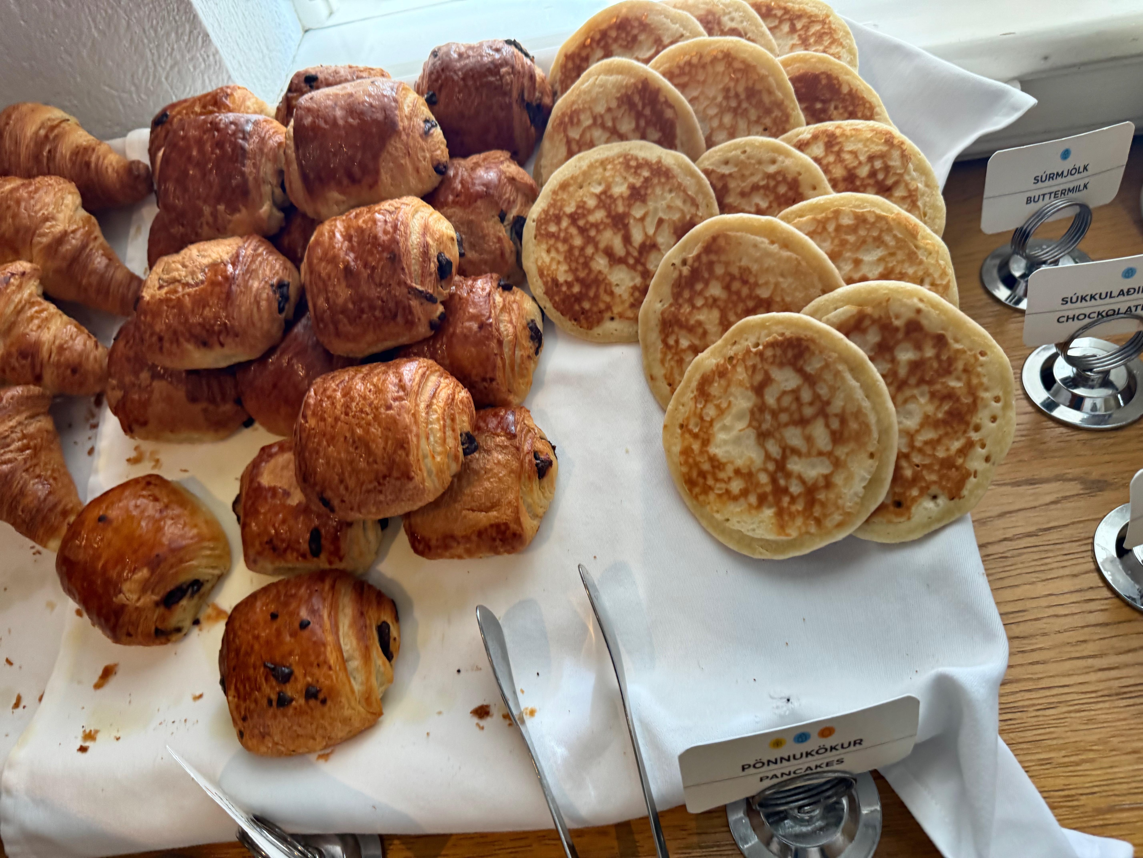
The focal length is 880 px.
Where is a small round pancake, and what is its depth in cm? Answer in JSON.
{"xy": [929, 402], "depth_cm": 34.4}
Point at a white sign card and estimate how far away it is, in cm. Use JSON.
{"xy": [798, 752], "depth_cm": 29.1}
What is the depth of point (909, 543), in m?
0.34
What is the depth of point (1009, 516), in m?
0.39
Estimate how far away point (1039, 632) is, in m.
0.36
